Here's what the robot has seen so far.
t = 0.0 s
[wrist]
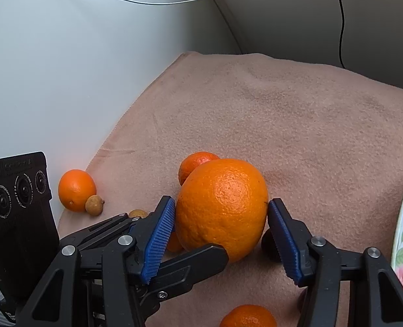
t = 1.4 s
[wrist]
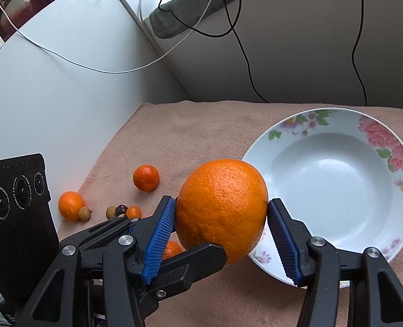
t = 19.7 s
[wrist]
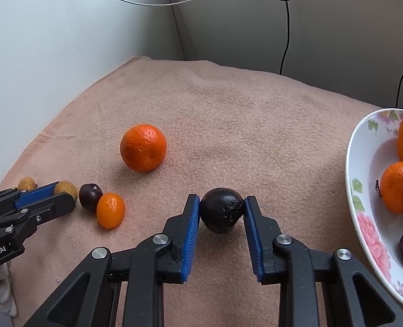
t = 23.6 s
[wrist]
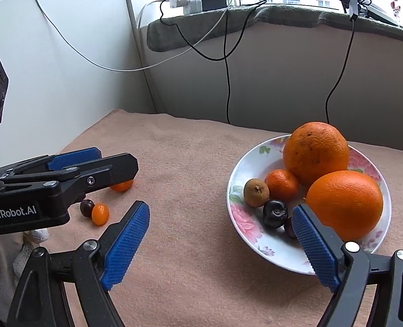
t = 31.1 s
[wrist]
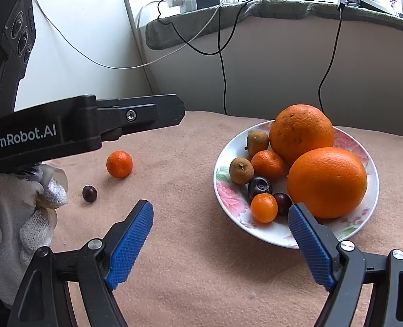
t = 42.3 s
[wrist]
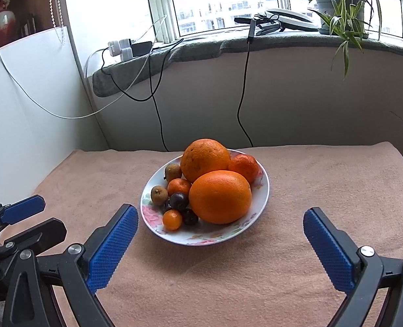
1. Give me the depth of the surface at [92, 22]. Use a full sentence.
The camera is separated from the surface at [92, 22] by 50.9 cm.
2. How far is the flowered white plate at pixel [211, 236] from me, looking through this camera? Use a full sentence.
The flowered white plate at pixel [211, 236] lies at roughly 21.7 cm from the camera.
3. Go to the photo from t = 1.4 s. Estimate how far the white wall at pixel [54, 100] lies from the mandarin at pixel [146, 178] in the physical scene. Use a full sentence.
The direct distance between the mandarin at pixel [146, 178] and the white wall at pixel [54, 100] works out to 29.3 cm.
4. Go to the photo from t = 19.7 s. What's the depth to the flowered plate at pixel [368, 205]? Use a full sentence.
Judging by eye, the flowered plate at pixel [368, 205] is 9.4 cm from the camera.
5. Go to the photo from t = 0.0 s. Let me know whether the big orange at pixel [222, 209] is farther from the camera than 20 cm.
No
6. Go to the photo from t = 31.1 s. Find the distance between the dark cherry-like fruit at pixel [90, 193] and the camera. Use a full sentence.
The dark cherry-like fruit at pixel [90, 193] lies at roughly 25.7 cm from the camera.
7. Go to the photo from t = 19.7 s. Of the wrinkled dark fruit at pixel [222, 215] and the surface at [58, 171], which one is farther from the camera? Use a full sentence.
Of the surface at [58, 171] and the wrinkled dark fruit at pixel [222, 215], the one sitting further away is the surface at [58, 171].
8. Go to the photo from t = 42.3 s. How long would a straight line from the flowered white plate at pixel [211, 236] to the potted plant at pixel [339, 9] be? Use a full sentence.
As the crow flies, the flowered white plate at pixel [211, 236] to the potted plant at pixel [339, 9] is 44.0 cm.
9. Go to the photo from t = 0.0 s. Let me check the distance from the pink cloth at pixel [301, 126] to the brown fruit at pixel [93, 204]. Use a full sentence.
The estimated distance from the brown fruit at pixel [93, 204] to the pink cloth at pixel [301, 126] is 26.6 cm.
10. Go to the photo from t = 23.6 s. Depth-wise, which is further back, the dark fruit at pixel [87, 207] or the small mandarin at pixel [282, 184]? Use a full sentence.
When the dark fruit at pixel [87, 207] and the small mandarin at pixel [282, 184] are compared by camera distance, the farther is the dark fruit.
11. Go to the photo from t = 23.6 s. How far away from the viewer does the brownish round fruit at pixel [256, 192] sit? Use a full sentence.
The brownish round fruit at pixel [256, 192] appears at a camera distance of 18.0 cm.
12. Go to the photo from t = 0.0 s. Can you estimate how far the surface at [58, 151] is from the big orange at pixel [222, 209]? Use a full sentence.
Between the big orange at pixel [222, 209] and the surface at [58, 151], the distance is 30.6 cm.
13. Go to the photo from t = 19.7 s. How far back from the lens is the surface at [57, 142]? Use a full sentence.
The surface at [57, 142] lies at roughly 23.6 cm from the camera.
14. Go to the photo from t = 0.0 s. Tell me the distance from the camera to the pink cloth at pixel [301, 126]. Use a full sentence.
The depth of the pink cloth at pixel [301, 126] is 16.1 cm.
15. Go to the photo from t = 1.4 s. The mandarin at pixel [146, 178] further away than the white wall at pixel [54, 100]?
No
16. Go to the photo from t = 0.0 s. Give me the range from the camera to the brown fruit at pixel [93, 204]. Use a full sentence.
From the lens, the brown fruit at pixel [93, 204] is about 24.6 cm away.
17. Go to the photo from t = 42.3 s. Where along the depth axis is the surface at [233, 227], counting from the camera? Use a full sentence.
The depth of the surface at [233, 227] is 22.0 cm.
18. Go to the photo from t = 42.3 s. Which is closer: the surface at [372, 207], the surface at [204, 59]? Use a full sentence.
The surface at [372, 207] and the surface at [204, 59] differ in depth, and the closer of them is the surface at [372, 207].
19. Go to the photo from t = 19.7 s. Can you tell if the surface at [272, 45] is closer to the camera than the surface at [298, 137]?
No
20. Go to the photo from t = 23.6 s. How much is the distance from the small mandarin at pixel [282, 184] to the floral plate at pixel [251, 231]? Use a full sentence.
Measured in 3D, the distance from the small mandarin at pixel [282, 184] to the floral plate at pixel [251, 231] is 5.6 cm.
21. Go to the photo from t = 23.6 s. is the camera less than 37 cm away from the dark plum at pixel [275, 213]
Yes
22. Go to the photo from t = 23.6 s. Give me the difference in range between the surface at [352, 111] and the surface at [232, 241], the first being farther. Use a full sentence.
Compared with the surface at [232, 241], the surface at [352, 111] is farther from the lens by 13.4 cm.
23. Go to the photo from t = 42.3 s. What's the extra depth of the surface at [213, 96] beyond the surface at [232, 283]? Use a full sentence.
Taking the surface at [232, 283] as the reference, the surface at [213, 96] is farther away by 27.3 cm.
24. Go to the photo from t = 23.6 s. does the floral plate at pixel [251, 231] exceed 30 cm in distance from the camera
No
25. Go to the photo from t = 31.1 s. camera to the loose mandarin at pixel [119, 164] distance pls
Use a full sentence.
The distance from the camera to the loose mandarin at pixel [119, 164] is 27.3 cm.
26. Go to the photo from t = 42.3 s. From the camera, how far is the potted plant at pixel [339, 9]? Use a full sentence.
The camera is separated from the potted plant at pixel [339, 9] by 22.4 cm.
